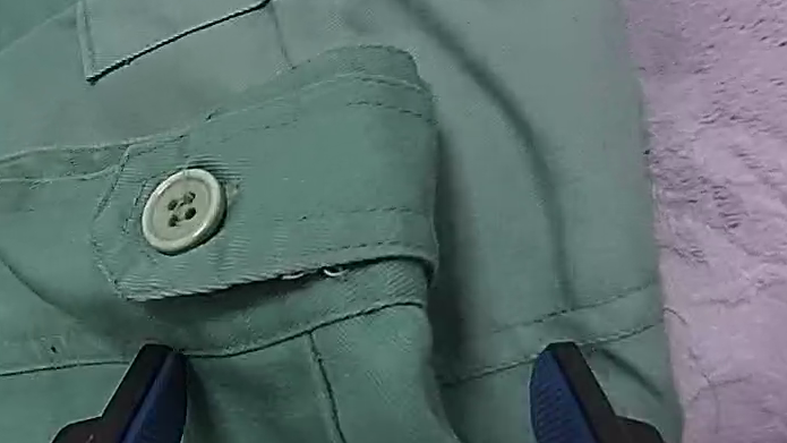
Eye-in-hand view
> Measured from the garment at (262, 45), is the button up or down in the camera frame?
Down.
> Which direction must the button be moved, horizontally, to be centred in the photograph?
Right.
> Is the button narrow enough for fingers limited to a 1.6 inches opening? Return a boolean.
True
